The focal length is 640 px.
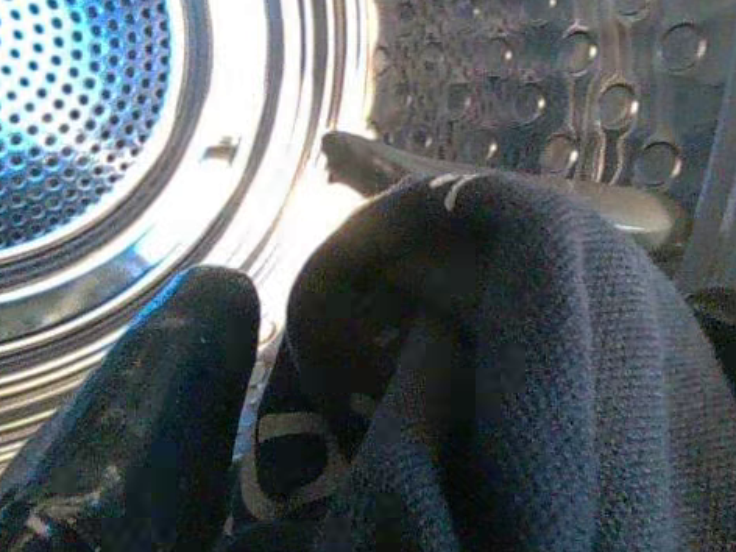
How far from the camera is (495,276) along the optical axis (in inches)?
2.50

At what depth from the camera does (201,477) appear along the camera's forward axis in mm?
73

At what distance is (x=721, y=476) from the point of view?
0.063 m

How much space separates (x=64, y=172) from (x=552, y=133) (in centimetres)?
35.7

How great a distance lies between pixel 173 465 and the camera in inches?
2.64

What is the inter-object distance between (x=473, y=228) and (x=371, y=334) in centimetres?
2.5

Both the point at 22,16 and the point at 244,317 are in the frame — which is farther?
the point at 22,16

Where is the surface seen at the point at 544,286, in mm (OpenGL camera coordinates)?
(17, -1, -60)

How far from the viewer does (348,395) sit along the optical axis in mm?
93

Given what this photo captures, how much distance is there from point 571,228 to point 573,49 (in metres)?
0.300

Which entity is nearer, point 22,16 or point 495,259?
point 495,259

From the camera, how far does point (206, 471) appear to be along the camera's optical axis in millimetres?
74

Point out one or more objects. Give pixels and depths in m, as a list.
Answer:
- dark knit cloth (555, 384): 0.056 m

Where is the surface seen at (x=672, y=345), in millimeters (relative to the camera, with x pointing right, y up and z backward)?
(33, -8, -68)

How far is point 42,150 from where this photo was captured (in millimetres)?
474

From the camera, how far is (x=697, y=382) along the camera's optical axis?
67 millimetres

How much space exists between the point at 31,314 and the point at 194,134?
0.586 ft
